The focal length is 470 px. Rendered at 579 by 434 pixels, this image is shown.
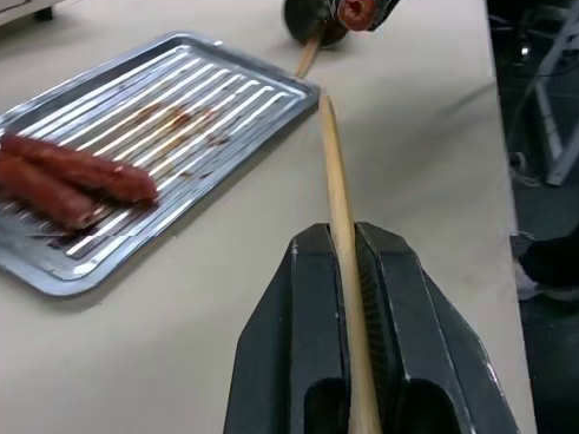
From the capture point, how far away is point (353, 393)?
0.223 feet

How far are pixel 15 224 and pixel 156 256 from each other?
0.069m

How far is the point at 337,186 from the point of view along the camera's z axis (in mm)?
113

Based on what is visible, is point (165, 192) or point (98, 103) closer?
point (165, 192)

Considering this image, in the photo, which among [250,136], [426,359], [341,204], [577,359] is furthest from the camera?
[577,359]

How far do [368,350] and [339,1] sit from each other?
160 millimetres

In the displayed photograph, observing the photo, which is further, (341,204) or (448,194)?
(448,194)

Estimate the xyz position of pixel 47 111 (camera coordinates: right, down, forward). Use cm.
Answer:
(-14.7, -6.4, 28.5)

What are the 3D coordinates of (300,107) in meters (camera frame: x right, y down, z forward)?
(0.007, -0.072, 0.305)

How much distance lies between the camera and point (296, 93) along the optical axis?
0.326 metres

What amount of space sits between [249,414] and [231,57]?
33.0 centimetres

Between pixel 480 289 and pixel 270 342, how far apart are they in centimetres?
16.4

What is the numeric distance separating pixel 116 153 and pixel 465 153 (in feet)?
0.690

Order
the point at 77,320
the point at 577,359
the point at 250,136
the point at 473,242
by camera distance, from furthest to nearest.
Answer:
the point at 577,359, the point at 250,136, the point at 473,242, the point at 77,320

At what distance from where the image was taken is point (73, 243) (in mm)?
210

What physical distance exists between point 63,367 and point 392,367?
0.140m

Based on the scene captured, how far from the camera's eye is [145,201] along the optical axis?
233mm

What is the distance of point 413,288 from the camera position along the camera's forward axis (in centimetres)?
7.1

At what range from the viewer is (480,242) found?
0.226 meters

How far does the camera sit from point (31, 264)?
197mm

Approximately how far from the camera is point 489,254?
22.1 centimetres

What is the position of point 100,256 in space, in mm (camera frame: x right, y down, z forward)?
(-82, 17, 204)

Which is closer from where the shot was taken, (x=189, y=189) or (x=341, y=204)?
(x=341, y=204)
